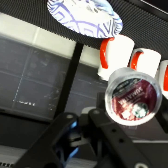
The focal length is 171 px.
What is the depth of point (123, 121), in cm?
14.6
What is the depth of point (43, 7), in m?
0.401
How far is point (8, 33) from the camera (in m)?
0.520
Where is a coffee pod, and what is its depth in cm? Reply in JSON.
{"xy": [133, 99], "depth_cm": 14.3}
